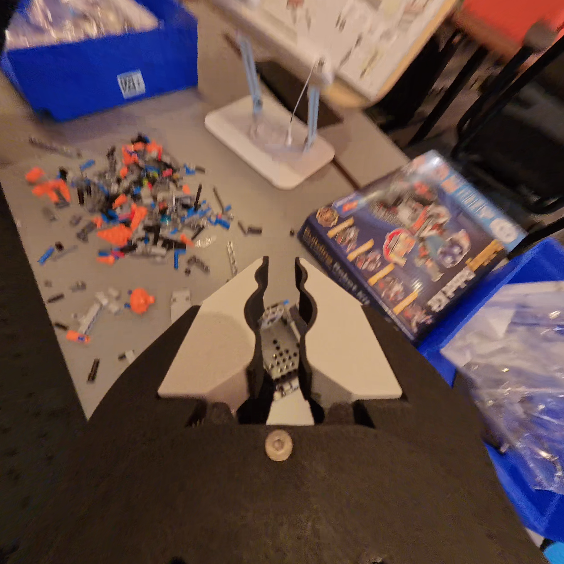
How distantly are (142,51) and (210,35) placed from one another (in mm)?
296

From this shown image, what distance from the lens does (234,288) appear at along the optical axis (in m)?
0.10

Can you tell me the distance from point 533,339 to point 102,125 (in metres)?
0.70

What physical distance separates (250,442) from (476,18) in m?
1.84

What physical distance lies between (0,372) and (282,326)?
0.29m

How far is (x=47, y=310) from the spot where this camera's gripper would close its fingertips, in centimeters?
31.2

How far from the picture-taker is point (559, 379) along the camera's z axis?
0.25m

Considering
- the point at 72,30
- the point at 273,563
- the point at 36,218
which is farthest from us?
the point at 72,30

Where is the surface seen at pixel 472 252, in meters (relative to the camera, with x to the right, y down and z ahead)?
(0.294, -0.046, 0.365)

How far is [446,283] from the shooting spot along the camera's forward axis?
0.33m

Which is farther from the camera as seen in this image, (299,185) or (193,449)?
(299,185)

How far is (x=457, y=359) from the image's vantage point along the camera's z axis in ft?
1.04

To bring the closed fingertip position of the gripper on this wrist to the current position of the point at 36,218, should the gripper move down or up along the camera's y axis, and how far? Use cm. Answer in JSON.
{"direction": "up", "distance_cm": 7.2}

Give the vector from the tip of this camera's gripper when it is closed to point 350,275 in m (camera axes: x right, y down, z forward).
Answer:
(0.093, 0.007, 0.171)

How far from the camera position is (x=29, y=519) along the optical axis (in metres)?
0.20

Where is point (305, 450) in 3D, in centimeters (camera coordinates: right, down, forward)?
(0.5, 3.5, 4.9)

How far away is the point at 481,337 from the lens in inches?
11.49

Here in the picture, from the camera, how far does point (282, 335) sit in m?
0.32

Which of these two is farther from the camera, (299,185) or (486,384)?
(299,185)

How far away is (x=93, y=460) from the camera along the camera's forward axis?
50mm

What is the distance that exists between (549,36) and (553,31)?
40 mm

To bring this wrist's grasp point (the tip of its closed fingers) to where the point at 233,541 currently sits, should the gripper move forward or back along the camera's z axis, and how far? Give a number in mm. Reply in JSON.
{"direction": "back", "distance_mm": 115}

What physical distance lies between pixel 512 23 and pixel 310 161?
1384 millimetres

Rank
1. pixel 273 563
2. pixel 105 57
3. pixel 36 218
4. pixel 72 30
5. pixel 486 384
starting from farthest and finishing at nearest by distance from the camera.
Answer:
pixel 72 30, pixel 105 57, pixel 36 218, pixel 486 384, pixel 273 563

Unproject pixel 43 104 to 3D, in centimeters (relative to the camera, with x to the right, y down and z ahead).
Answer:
(-36.2, -26.9, 35.8)

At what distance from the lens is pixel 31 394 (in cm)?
23.4

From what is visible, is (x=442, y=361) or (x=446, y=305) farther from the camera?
(x=442, y=361)
